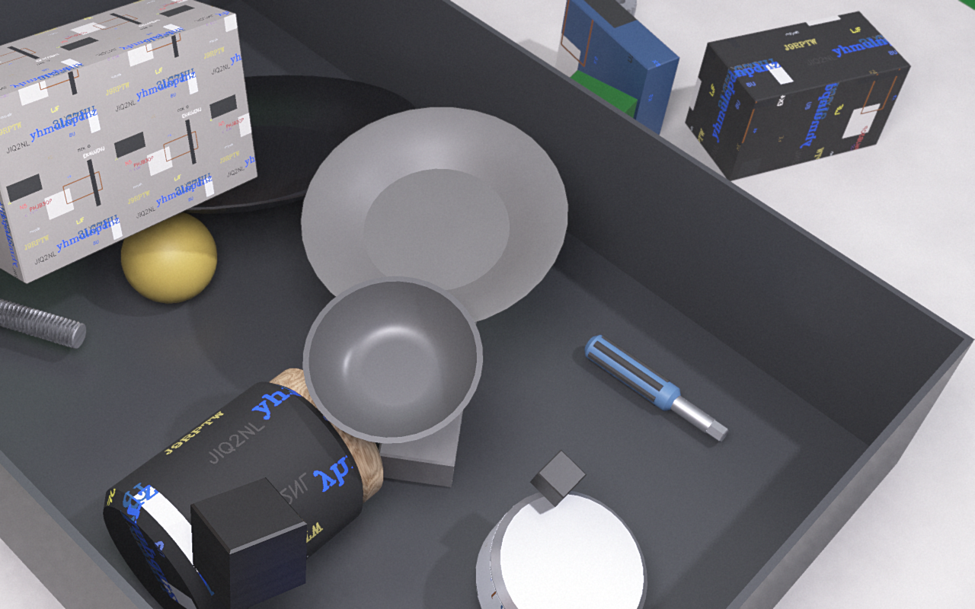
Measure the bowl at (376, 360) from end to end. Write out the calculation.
Real size ≈ 9.0 cm
Opposite edges: (303, 360), (482, 360)
Size in the image = 482 - 303 = 179 px
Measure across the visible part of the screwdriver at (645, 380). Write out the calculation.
Real size ≈ 10.0 cm
Opposite edges: (588, 341), (725, 436)
Size in the image = √((725 - 588)² + (436 - 341)²) = 167 px
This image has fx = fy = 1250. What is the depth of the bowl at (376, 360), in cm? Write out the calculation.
Distance = focal length · real size / size in the image = 1250 · 9.0 / 179 = 62.8 cm
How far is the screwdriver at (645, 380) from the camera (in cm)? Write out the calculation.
Distance = focal length · real size / size in the image = 1250 · 10.0 / 167 = 74.9 cm
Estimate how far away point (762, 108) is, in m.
0.84
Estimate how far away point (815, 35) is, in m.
0.89
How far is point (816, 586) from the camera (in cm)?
68.9
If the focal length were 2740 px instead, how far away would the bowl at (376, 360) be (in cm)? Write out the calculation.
Distance = focal length · real size / size in the image = 2740 · 9.0 / 179 = 137.8 cm
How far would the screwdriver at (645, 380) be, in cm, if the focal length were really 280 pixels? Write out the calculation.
Distance = focal length · real size / size in the image = 280 · 10.0 / 167 = 16.8 cm
